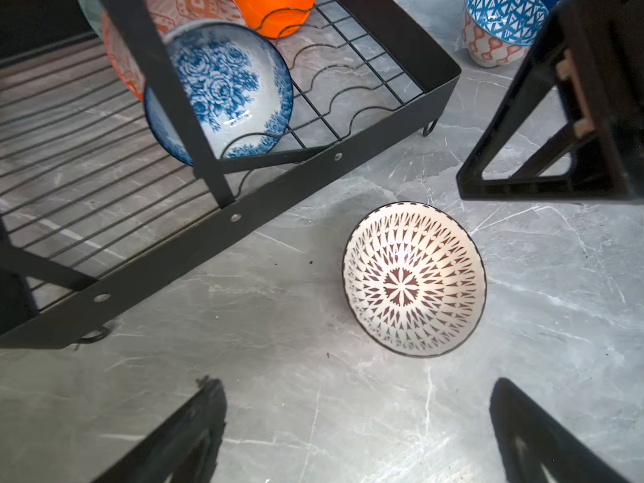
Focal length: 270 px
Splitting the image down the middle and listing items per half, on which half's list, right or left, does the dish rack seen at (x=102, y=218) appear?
left
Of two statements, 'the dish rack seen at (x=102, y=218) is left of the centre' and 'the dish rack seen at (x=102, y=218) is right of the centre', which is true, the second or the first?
the first
